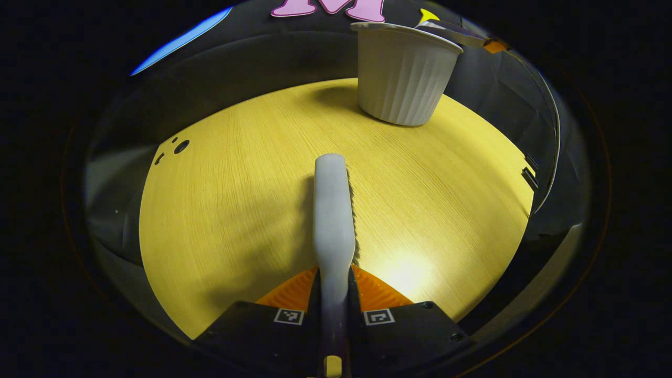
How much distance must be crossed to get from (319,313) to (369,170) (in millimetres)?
163

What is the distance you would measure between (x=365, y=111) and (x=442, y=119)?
0.17 m

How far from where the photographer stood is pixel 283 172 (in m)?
0.18

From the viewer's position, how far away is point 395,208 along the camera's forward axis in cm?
16.3

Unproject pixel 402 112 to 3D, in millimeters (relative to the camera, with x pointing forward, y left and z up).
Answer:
(208, -100, 133)

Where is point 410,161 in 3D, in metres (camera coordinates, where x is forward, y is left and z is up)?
(0.196, -0.095, 0.043)

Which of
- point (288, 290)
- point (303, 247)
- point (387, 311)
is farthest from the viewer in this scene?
point (303, 247)

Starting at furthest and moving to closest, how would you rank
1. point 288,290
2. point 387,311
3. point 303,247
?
point 303,247, point 288,290, point 387,311

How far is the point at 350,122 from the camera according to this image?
0.23 metres

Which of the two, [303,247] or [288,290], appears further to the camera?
[303,247]

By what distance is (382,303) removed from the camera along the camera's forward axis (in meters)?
0.07

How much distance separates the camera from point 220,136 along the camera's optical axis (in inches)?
8.42

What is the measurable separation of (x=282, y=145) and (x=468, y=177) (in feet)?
0.87

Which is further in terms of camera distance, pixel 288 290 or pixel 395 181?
pixel 395 181

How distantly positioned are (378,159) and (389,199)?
60 millimetres

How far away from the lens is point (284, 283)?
0.10 metres

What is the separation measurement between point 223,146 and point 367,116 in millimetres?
231

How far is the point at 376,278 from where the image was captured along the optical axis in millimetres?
104

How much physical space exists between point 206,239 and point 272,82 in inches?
13.46

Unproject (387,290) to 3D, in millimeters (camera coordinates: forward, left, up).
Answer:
(88, -34, -72)

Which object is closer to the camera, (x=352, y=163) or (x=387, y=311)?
(x=387, y=311)

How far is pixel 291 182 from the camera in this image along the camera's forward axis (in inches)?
6.85

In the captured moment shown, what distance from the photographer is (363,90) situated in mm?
211
